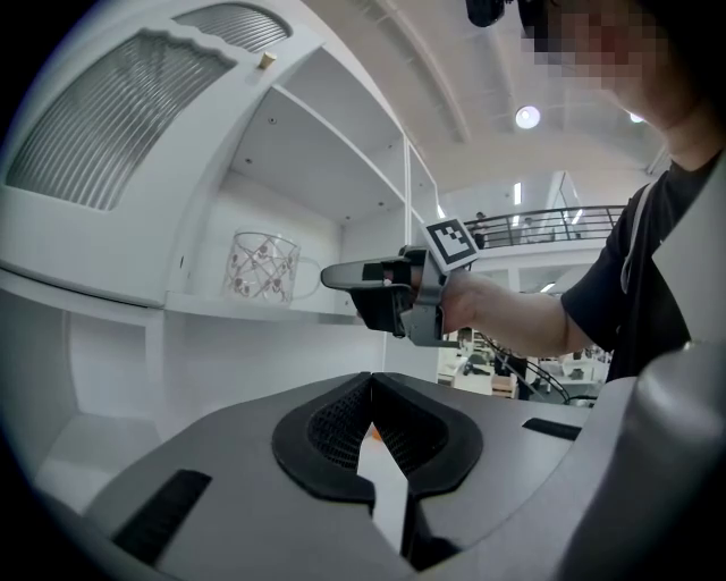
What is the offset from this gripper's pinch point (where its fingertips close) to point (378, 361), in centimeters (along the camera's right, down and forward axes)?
(4.5, 24.8, 59.8)

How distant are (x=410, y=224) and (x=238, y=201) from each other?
1.410 ft

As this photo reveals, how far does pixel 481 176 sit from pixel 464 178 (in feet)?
1.409

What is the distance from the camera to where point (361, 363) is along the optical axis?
628 mm

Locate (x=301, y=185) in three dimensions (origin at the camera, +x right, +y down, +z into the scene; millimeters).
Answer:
(-160, -263, 370)

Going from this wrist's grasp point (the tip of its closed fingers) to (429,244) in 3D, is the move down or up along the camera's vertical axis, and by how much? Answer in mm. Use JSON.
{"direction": "up", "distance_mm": 106}

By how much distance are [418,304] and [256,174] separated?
448 mm

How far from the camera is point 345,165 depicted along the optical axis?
30.9 cm

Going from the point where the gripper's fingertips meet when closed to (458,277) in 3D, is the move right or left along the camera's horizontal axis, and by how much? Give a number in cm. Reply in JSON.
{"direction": "right", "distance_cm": 10.7}

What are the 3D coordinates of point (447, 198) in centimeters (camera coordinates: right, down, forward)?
(226.8, -261.5, 417.6)

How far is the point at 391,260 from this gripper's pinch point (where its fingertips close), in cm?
12.5

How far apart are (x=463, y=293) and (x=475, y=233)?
4438mm

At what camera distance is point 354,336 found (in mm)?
607

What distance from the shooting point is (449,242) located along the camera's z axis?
18.6 centimetres

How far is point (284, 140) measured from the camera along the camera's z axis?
239 millimetres

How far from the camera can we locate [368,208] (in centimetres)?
45.7

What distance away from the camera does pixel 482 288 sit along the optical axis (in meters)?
0.186

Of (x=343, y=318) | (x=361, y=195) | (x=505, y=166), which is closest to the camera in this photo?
(x=343, y=318)

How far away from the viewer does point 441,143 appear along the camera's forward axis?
3168 millimetres

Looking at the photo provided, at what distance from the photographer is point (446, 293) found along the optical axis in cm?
20.0

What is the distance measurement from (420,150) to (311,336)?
16.127 feet

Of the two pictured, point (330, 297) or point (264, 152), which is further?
point (330, 297)

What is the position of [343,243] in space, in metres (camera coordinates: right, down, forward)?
(-0.076, -0.161, 0.557)

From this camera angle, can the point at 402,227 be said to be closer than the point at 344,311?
Yes

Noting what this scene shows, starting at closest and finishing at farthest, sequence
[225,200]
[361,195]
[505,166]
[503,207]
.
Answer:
[225,200], [361,195], [505,166], [503,207]

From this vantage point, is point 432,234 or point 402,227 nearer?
point 432,234

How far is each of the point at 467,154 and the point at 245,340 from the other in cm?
513.0
